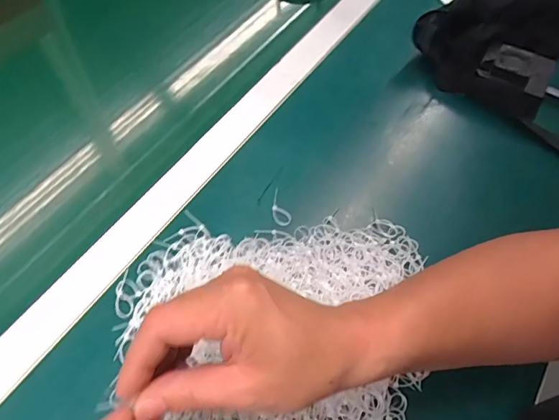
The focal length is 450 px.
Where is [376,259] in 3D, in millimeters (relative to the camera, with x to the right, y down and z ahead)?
(85, 44, 391)

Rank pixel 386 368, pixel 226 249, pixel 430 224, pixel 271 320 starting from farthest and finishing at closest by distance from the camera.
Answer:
1. pixel 430 224
2. pixel 226 249
3. pixel 386 368
4. pixel 271 320

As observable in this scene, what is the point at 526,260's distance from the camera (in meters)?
0.312

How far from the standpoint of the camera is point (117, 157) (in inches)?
18.03

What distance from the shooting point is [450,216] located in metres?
0.542

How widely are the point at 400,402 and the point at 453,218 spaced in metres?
0.269

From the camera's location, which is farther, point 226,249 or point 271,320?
point 226,249

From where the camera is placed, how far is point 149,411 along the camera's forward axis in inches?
9.06

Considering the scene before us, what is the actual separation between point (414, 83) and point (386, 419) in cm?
37.4

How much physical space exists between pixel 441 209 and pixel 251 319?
385 mm

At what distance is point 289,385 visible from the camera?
9.02 inches

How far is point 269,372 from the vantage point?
226 mm

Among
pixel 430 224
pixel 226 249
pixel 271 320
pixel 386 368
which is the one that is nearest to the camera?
pixel 271 320

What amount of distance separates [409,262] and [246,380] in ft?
0.724

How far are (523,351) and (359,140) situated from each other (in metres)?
0.284

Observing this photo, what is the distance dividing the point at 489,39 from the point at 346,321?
398 millimetres

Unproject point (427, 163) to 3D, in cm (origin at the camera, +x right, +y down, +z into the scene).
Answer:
(16.8, -5.3, 50.6)

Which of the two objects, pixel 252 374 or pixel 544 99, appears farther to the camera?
pixel 544 99

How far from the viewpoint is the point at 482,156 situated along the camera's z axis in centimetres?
48.6

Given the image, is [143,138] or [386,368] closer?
[386,368]

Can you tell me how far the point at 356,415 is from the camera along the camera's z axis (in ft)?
1.080

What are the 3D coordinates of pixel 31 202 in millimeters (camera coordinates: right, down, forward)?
(-241, -7, 433)

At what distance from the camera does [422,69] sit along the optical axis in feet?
1.693
